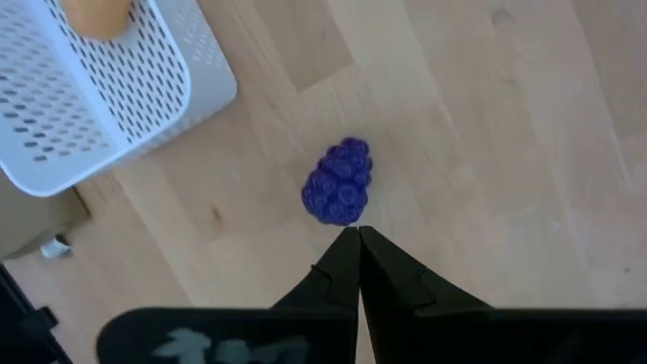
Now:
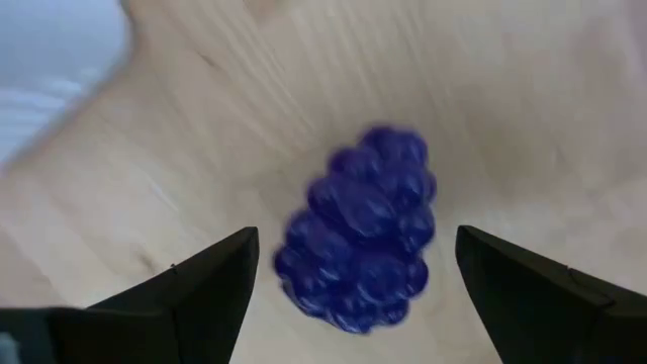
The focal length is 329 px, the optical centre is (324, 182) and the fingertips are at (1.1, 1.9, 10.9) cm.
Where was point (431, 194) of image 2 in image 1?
[369, 167]
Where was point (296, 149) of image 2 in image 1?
[310, 149]
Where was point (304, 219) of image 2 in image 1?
[316, 174]
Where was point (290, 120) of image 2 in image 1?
[308, 134]
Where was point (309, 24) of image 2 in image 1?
[320, 92]
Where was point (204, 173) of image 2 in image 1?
[260, 159]
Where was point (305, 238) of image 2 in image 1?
[317, 180]
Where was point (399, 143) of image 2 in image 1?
[357, 143]
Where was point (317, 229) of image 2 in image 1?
[322, 177]
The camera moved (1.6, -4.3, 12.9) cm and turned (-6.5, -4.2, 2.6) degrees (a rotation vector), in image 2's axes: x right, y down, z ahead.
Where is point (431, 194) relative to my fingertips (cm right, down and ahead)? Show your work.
In image 1: (369, 167)
Lens distortion: small
Corrected for the turn = (369, 167) rotated by (6.5, 4.2, -2.6) degrees = (393, 126)
Parallax in y = 126 - 194 = -68 px
Pixels from centre = 126 - 182 = -56 px
Depth = (focal length × move down - pixels from centre × move ahead) / parallax = (329 × (-4.3) - (-56) × 12.9) / (-68) = (-1414.7 - (-722.4)) / (-68) = -692.3 / (-68) = 10.2 cm
Right of the camera = (x - centre x) × depth / focal length = (431 - 324) × 10.2 / 329 = 3.3 cm
Down from the camera = (y - centre y) × depth / focal length = (194 - 182) × 10.2 / 329 = 0.4 cm
From the fingertips = (right, down, depth) - fingertips = (3.3, 0.4, 10.2) - (1.1, 1.9, 10.9) = (2.2, -1.5, -0.7) cm
Would the fingertips close on that exact spot? maybe
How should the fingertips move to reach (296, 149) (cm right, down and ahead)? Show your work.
In image 1: (310, 149)
Lens distortion: small
Corrected for the turn = (310, 149) rotated by (6.5, 4.2, -2.6) degrees = (332, 111)
Parallax in y = 111 - 149 = -38 px
Pixels from centre = 111 - 182 = -71 px
Depth = (focal length × move down - pixels from centre × move ahead) / parallax = (329 × (-4.3) - (-71) × 12.9) / (-38) = (-1414.7 - (-915.9)) / (-38) = -498.8 / (-38) = 13.1 cm
Right of the camera = (x - centre x) × depth / focal length = (296 - 324) × 13.1 / 329 = -1.1 cm
Down from the camera = (y - centre y) × depth / focal length = (149 - 182) × 13.1 / 329 = -1.3 cm
From the fingertips = (right, down, depth) - fingertips = (-1.1, -1.3, 13.1) - (1.1, 1.9, 10.9) = (-2.2, -3.2, 2.2) cm
Would the fingertips close on that exact spot? no
